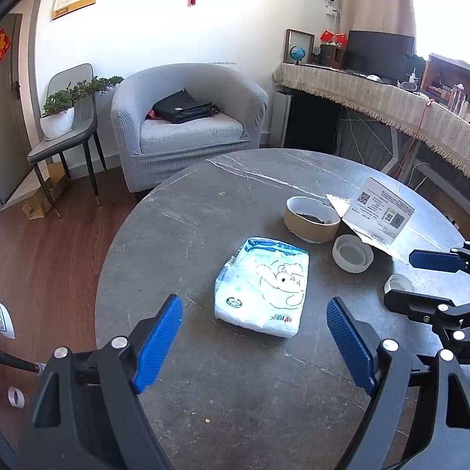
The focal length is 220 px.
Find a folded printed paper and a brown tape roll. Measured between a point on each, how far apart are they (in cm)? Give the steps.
Folded printed paper: pixel (381, 209), depth ≈ 19.3 cm
Brown tape roll: pixel (310, 223), depth ≈ 19.7 cm
Offset across the image ≈ 7.6 cm
Depth offset = 19.7 − 19.3 = 0.4 cm
Straight-line distance = √(offset across the image² + depth offset²) = √(7.6² + 0.4²) = 7.6 cm
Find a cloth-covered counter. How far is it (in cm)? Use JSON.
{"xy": [399, 105], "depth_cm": 64.1}
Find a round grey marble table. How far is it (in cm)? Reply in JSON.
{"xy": [190, 231], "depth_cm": 20.6}
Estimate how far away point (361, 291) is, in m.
0.172
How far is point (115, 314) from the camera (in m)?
0.137
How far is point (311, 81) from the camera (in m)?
1.067
